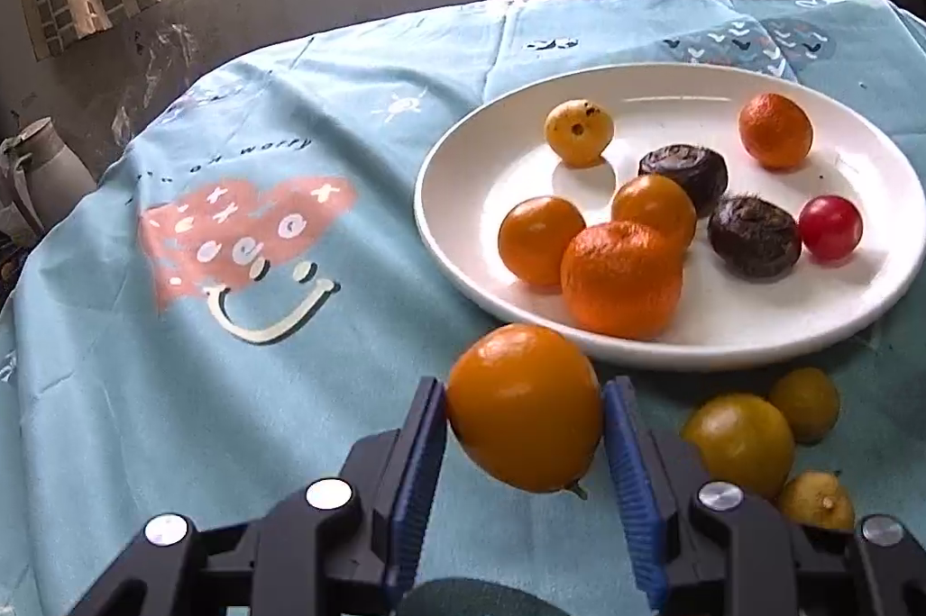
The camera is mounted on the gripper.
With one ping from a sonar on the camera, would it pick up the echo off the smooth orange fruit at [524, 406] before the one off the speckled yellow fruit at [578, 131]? Yes.
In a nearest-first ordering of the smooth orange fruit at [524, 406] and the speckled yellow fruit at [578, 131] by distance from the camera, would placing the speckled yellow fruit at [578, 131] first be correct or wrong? Wrong.
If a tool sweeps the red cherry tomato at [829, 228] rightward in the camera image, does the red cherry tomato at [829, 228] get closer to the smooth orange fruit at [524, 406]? No.
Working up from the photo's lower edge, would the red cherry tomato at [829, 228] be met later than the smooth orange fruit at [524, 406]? Yes.
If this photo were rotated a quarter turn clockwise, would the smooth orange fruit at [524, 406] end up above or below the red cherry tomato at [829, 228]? Above.
